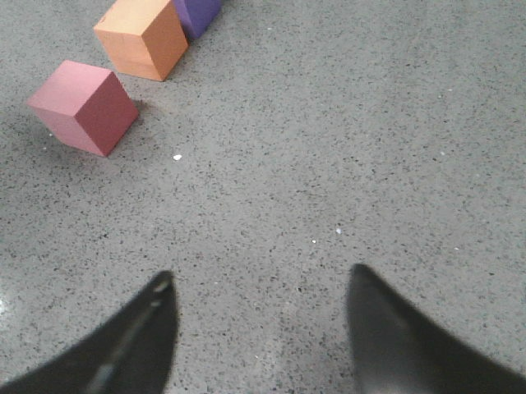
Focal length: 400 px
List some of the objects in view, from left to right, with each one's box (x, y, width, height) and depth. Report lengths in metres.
red cube: [27, 60, 111, 96]; 0.357 m
orange cube: [94, 0, 94, 80]; 0.399 m

